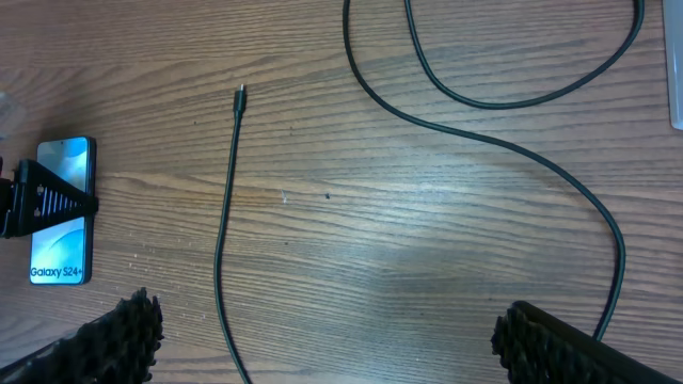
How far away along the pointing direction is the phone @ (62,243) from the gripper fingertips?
23.1 cm

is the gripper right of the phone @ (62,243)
yes

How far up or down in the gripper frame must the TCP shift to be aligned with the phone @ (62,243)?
down by 13.0 cm

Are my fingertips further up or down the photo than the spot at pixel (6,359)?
up

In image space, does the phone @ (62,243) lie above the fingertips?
yes

